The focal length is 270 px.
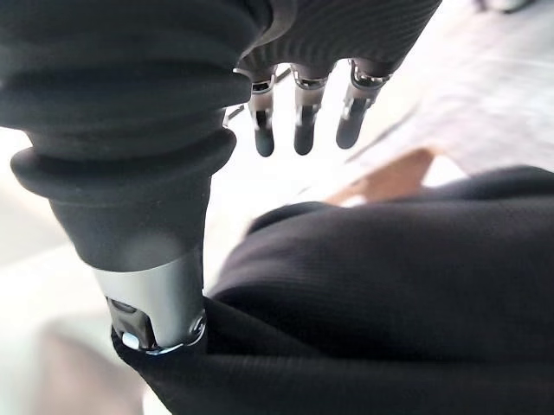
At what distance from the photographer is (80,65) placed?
4.5cm

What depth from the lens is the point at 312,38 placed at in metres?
0.079

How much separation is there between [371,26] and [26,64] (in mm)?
81

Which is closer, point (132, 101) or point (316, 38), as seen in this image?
point (132, 101)

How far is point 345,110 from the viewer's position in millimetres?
152

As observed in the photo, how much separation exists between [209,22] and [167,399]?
90 mm

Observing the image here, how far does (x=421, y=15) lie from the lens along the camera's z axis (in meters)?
0.075

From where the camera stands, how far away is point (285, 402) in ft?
0.230

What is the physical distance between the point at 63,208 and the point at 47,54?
0.100 feet

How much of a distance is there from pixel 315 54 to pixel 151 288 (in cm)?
8.7

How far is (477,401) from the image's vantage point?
67mm

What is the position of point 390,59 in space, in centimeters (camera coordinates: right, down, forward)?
(4.3, -5.5, 9.3)

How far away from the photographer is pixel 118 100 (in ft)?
0.154

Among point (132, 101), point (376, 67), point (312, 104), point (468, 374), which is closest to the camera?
point (132, 101)

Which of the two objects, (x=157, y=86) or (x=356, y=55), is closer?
(x=157, y=86)

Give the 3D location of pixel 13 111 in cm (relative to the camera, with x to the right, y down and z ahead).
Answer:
(-4.4, -1.9, 4.7)

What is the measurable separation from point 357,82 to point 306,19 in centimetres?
6.3

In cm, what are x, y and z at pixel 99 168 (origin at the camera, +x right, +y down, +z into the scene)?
(-3.2, -1.0, 5.4)

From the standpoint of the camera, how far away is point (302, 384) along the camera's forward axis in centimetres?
7.1

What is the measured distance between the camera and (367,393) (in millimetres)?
69

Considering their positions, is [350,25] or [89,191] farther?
[350,25]

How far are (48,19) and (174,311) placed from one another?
0.218 ft

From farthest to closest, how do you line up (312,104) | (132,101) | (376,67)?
(312,104)
(376,67)
(132,101)
